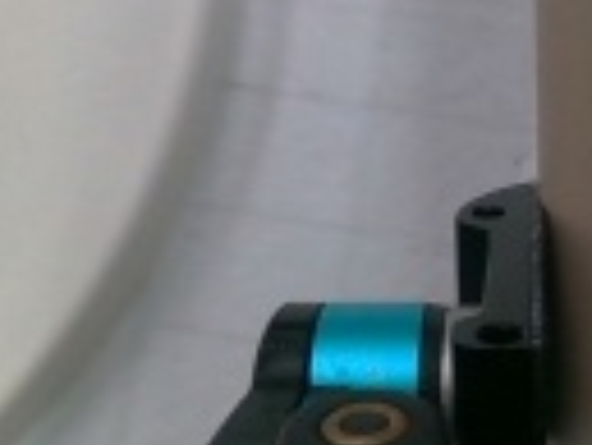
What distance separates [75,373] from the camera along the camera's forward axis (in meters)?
0.166

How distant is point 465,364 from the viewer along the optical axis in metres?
0.071

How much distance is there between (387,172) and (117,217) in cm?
4.1

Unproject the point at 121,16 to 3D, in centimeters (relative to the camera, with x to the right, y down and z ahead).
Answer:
(-2.5, -3.1, 16.1)

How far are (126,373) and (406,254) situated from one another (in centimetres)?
4.7

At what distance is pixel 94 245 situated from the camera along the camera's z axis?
158mm

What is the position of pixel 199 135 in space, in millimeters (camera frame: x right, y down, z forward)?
(-14, -14, 164)

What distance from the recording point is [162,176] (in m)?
0.159

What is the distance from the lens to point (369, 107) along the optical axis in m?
0.160

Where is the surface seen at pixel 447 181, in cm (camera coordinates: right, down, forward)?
(2.4, -0.6, 15.5)

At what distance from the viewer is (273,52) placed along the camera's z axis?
6.49 inches

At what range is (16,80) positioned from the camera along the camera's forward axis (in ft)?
0.539

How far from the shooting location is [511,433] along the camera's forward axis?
0.229ft

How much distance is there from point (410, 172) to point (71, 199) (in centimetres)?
5.0

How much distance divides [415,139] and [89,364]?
6.2cm

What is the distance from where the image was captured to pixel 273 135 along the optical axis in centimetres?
16.3
